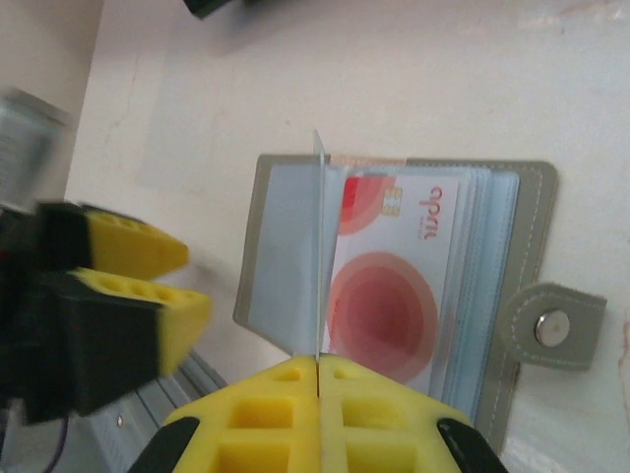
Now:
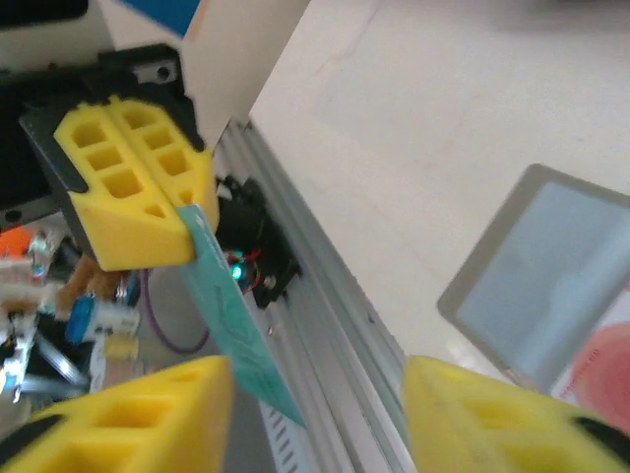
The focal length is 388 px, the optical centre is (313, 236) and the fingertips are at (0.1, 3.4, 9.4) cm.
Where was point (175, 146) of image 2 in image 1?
out of view
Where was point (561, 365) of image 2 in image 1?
[321, 326]
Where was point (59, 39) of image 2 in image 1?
out of view
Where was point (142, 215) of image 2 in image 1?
out of view
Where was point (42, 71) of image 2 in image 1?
out of view
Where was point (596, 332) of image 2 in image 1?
[332, 283]
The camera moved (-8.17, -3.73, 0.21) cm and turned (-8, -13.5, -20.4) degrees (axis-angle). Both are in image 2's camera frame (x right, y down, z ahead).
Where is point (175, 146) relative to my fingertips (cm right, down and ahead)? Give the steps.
Match in image 1: out of view, so can't triangulate
Depth ≈ 14.1 cm
Right of the camera = (x − centre x) × depth / focal length = (175 − 313) × 14.1 / 388 = -5.0 cm
Down from the camera = (y − centre y) × depth / focal length = (146 − 236) × 14.1 / 388 = -3.3 cm
Offset = (right, down, depth) − fingertips = (-5.0, -3.3, 14.1) − (0.1, 3.4, 9.4) = (-5.1, -6.7, 4.7) cm
Would closing now pinch that exact spot? no
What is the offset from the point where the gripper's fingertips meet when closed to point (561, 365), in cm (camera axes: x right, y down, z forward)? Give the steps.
Match in image 1: (321, 326)
Lens distortion: small
Without the rotation = (321, 326) rotated by (8, 13.5, 20.4) degrees = (389, 286)
Disparity in x = 389 − 561 = -172 px
Pixels from centre = 389 − 313 = 76 px
Depth = (focal length × move right − pixels from centre × move ahead) / disparity = (388 × (-8.17) − 76 × 0.21) / (-172) = (-3169.96 − 15.96) / (-172) = -3185.92 / (-172) = 18.5 cm
Right of the camera ≈ 12.0 cm
Down from the camera ≈ 6.2 cm
Offset = (right, down, depth) − fingertips = (12.0, 6.2, 18.5) − (0.1, 3.4, 9.4) = (11.9, 2.8, 9.1) cm
Would closing now pinch that exact spot? no
